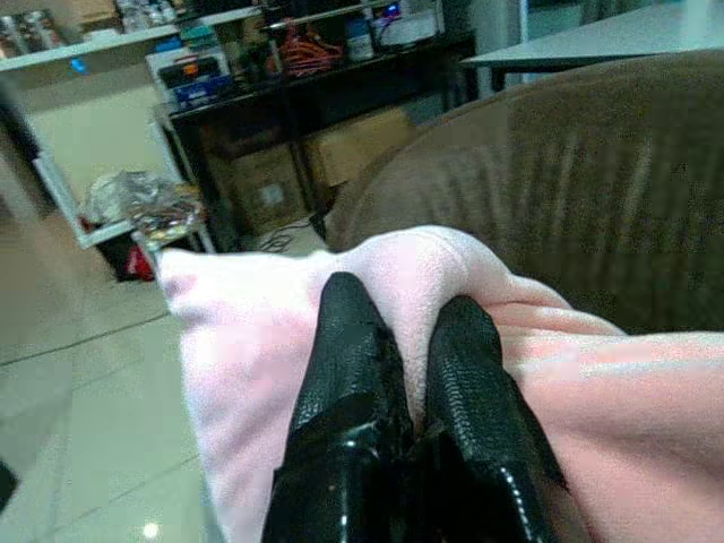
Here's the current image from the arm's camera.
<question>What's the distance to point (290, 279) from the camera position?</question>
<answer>About 12.5 centimetres from the camera.</answer>
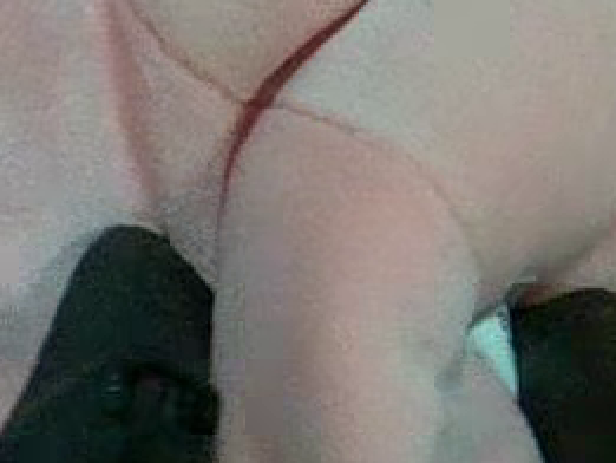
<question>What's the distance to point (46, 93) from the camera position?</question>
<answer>About 9.1 centimetres from the camera.</answer>
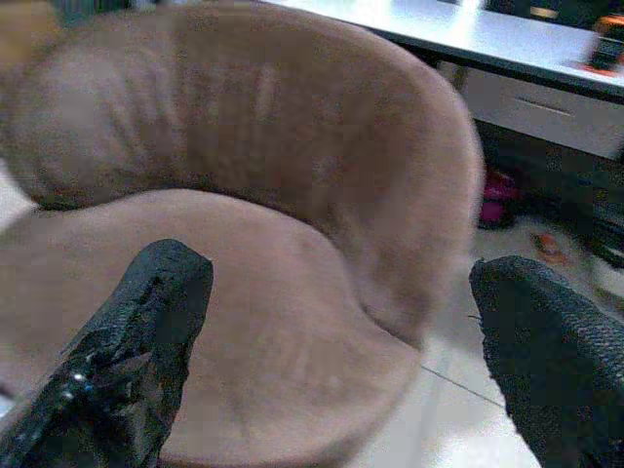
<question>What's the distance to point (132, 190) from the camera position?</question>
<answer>About 85.5 centimetres from the camera.</answer>
